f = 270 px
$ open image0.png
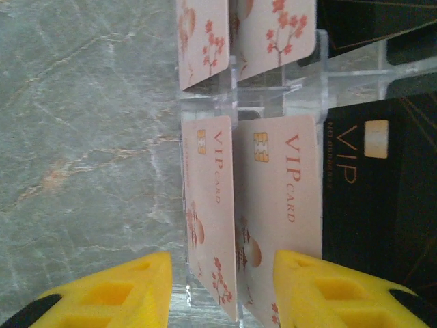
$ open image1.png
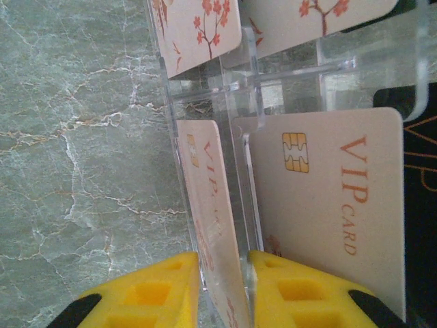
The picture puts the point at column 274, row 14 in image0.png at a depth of 87 mm.
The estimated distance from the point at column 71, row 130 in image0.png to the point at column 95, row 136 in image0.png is 15 mm.
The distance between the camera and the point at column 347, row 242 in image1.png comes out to 62 mm.
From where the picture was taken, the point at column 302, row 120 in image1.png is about 64 mm away.
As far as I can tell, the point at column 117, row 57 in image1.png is 111 mm from the camera.
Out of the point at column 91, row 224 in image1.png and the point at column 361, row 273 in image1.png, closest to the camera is the point at column 361, row 273 in image1.png.
